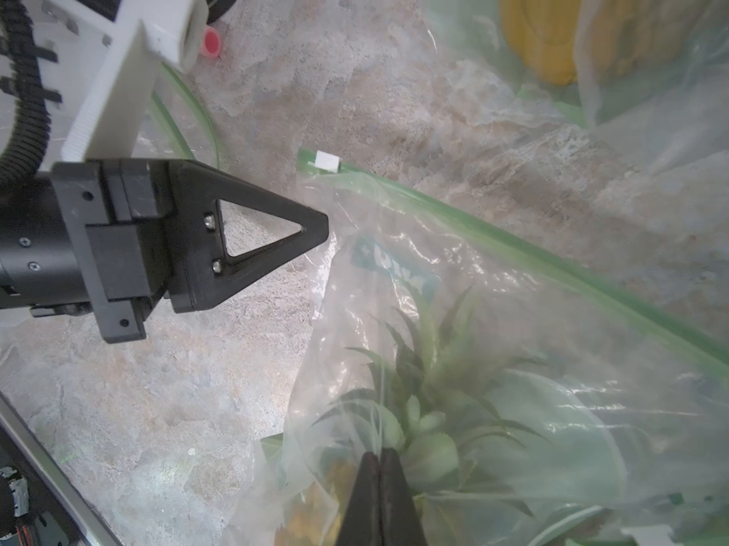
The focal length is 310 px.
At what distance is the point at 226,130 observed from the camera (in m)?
0.30

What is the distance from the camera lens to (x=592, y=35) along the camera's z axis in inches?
4.67

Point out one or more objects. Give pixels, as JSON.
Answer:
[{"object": "pineapple", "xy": [432, 398]}, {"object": "green zip track", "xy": [498, 237]}]

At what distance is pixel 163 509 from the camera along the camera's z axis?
0.964 ft

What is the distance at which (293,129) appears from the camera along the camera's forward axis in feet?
0.89

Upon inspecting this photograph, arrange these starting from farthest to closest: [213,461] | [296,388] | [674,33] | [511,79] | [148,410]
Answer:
[148,410] → [213,461] → [296,388] → [511,79] → [674,33]

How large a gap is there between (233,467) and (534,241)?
29.6 centimetres

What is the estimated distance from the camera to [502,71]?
0.21 m

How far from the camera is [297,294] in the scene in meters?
0.26

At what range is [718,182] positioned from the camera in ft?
0.54

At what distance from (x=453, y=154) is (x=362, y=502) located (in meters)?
0.21

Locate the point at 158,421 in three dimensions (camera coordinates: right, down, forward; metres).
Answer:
(-0.201, 0.136, 0.303)

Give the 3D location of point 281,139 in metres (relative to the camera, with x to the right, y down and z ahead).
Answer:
(-0.071, -0.107, 0.273)

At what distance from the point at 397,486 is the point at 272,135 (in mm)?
275

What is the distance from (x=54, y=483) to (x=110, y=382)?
5.61 inches

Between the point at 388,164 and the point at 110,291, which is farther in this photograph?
the point at 388,164

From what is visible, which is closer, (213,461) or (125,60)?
(125,60)

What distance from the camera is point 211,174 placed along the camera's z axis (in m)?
0.15
